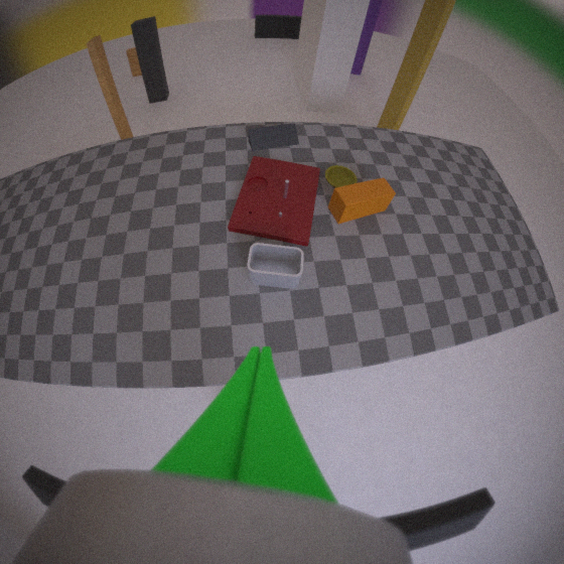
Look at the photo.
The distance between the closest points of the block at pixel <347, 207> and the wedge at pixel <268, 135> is 18.7 cm.
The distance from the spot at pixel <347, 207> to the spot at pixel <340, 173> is 13.7 cm.
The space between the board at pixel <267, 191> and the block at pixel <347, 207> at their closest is 2.6 cm.
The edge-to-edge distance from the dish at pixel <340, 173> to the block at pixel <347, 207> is 2.1 cm.
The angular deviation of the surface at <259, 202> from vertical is 90 degrees.
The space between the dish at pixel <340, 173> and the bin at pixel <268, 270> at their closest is 18.2 cm.
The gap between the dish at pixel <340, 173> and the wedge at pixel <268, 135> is 10.3 cm.
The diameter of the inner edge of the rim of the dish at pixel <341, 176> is 5.9 cm.
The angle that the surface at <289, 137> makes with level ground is 41 degrees.
